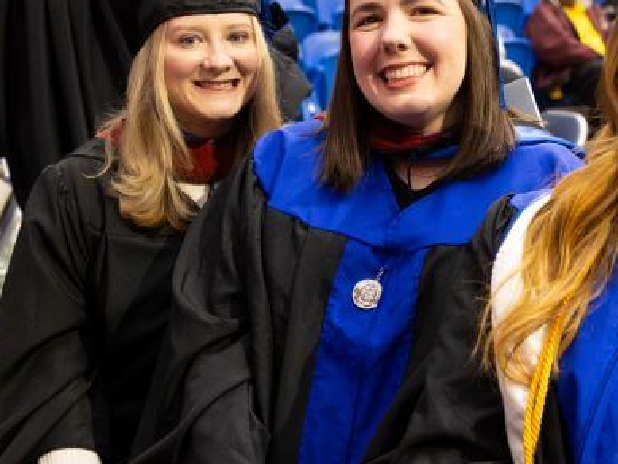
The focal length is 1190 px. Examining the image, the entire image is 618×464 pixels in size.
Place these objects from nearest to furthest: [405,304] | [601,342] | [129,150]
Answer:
[601,342] → [405,304] → [129,150]

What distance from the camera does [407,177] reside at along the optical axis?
237 cm

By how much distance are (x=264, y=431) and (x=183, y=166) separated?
27.9 inches

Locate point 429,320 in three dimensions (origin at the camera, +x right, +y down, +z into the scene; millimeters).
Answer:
(217, 159, 2126)

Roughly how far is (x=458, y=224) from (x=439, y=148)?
0.21 meters

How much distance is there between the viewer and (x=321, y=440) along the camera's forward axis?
2.24 meters

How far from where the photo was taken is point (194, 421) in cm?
221

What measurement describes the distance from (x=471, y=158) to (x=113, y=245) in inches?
31.7

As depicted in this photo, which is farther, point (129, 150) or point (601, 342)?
point (129, 150)

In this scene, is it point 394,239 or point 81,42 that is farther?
point 81,42

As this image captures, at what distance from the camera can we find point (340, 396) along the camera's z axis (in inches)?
87.7

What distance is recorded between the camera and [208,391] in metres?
2.24

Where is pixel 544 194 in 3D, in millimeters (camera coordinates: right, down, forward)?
(406, -65, 2028)

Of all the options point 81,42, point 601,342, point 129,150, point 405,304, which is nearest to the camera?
point 601,342

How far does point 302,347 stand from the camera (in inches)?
89.1

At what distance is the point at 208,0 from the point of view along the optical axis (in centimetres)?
271

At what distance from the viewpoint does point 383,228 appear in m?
2.27

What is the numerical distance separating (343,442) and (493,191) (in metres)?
0.56

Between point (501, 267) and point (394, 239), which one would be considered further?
point (394, 239)

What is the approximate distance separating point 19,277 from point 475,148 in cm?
100

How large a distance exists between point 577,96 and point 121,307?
6.19 m

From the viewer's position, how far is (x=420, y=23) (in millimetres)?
2312

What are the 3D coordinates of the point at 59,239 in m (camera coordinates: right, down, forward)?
(-0.53, 0.02, 2.59)
